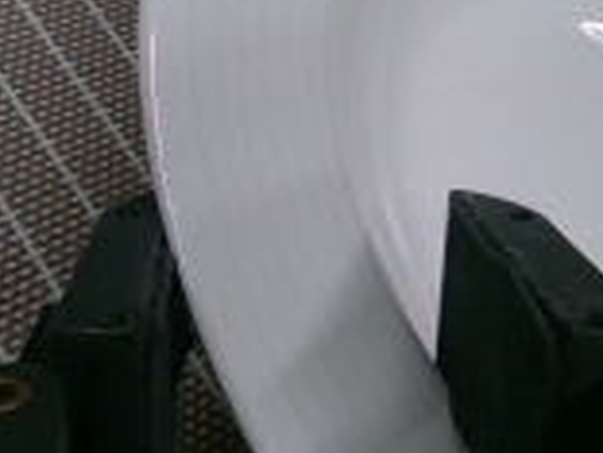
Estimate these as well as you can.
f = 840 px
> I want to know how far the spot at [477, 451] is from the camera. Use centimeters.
~8.8 cm
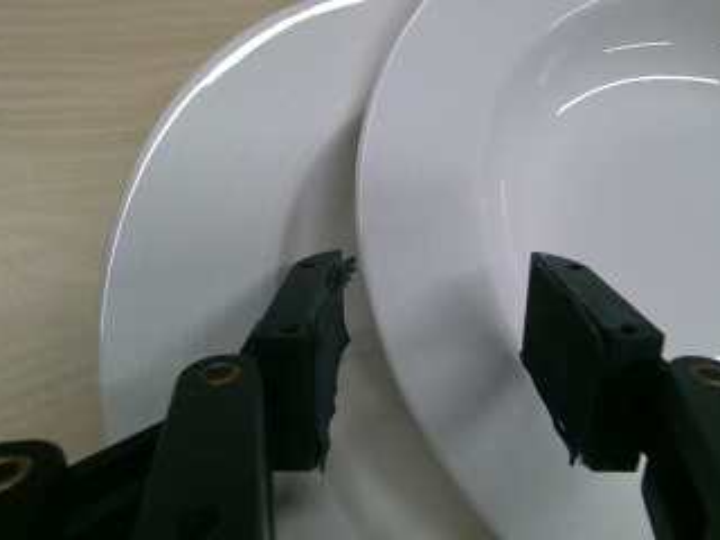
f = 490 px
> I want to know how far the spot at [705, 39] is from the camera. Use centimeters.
~15.4 cm
